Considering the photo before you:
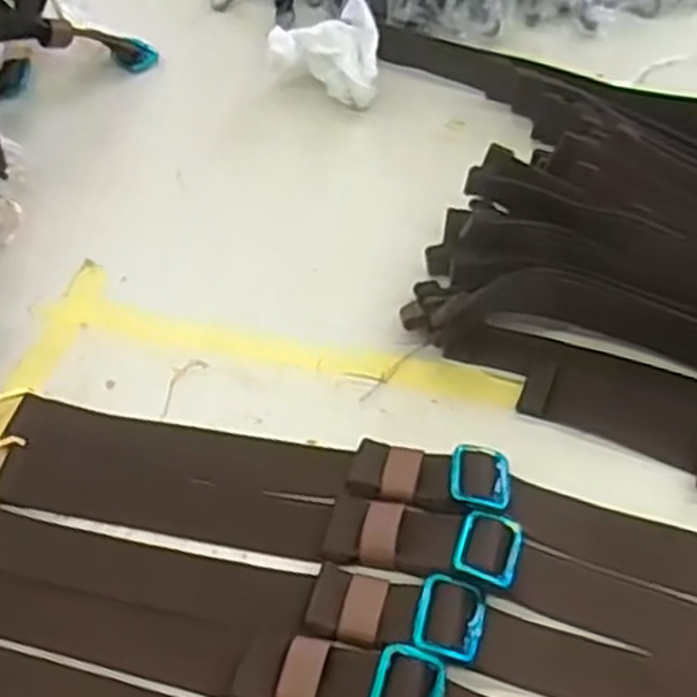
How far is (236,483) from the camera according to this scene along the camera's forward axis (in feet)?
1.646

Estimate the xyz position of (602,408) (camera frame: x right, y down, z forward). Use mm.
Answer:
(146, 34, 522)

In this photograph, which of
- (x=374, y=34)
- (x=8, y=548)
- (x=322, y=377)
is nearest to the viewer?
(x=8, y=548)

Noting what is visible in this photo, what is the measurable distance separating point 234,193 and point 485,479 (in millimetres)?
310

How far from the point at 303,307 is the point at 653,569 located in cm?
26.7

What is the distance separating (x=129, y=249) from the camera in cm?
63.6

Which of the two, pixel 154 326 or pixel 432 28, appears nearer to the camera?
pixel 154 326

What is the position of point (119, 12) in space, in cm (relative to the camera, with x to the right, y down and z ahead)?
(-20.7, -30.2, 82.4)

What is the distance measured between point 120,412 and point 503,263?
0.819 ft

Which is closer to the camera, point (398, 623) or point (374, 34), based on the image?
point (398, 623)

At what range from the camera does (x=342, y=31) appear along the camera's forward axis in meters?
0.725

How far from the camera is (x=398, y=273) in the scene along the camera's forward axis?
23.61 inches

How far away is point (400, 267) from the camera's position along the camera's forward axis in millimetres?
605

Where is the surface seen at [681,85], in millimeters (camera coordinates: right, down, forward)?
(261, -206, 722)

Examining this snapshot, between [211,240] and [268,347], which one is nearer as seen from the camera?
[268,347]

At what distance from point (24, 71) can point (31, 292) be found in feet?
0.882

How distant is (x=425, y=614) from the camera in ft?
1.404

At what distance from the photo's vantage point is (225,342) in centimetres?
57.9

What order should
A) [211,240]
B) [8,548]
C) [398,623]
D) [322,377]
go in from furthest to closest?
[211,240] > [322,377] > [8,548] > [398,623]

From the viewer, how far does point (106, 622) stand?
17.63 inches

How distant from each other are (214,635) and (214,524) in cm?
6.9

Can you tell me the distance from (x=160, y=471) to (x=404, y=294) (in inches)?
7.57

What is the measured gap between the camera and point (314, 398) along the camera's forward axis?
0.542 metres
